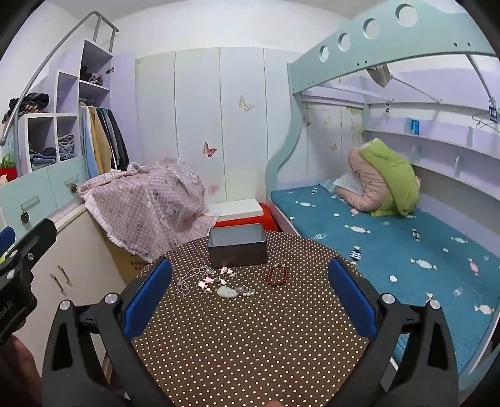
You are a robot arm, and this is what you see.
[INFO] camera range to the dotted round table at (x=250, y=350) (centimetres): 24.7
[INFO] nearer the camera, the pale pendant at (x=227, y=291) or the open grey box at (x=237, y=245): pale pendant
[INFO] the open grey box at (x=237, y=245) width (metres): 0.139
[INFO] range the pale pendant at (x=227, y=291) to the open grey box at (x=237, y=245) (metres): 0.110
